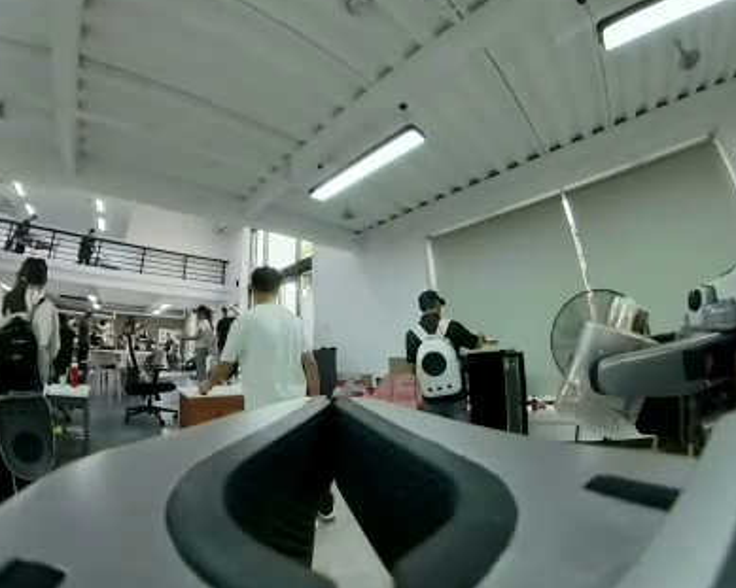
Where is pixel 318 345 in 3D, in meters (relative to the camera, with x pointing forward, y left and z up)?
(4.821, 0.827, -0.883)

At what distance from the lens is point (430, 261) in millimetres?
3734

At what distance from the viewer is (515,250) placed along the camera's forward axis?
10.335 ft

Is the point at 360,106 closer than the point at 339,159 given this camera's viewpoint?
Yes

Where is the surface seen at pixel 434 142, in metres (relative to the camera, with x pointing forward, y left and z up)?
(2.389, -0.634, 1.370)

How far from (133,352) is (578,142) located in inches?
210.14

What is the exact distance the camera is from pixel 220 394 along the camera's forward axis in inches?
93.33

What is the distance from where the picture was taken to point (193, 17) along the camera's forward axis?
958mm

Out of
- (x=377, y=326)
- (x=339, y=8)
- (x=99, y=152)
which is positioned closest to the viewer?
(x=339, y=8)

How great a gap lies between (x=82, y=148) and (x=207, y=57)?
1.68m

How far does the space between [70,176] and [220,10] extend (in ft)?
7.10

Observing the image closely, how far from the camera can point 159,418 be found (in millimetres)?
2587

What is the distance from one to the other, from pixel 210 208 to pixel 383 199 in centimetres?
206.7

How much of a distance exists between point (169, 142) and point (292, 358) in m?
1.98

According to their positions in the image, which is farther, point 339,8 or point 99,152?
point 99,152

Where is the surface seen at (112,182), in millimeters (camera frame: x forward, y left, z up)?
(2000, 2466, 1036)

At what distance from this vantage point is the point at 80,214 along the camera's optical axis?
3.44m

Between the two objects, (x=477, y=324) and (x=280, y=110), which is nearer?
(x=280, y=110)

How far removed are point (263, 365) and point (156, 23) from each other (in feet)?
6.78

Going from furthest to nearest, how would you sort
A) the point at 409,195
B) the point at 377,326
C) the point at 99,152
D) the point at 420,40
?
the point at 377,326 > the point at 409,195 > the point at 99,152 > the point at 420,40

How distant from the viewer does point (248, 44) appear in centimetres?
122.1

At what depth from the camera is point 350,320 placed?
444.3 cm

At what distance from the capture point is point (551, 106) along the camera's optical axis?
6.355ft
